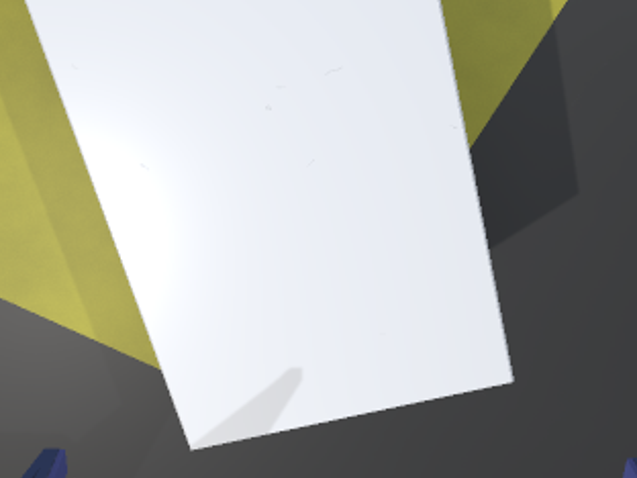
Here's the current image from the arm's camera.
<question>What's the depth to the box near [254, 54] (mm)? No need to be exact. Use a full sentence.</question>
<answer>Judging by eye, the box near [254, 54] is 194 millimetres from the camera.</answer>
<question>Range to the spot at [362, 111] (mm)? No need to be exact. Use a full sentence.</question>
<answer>The image puts the spot at [362, 111] at a depth of 203 millimetres.</answer>
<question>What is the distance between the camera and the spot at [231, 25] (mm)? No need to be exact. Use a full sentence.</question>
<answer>From the lens, the spot at [231, 25] is about 190 millimetres away.</answer>
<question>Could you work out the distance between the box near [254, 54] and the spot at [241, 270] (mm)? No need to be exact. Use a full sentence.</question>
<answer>As the crow flies, the box near [254, 54] to the spot at [241, 270] is 68 millimetres.</answer>
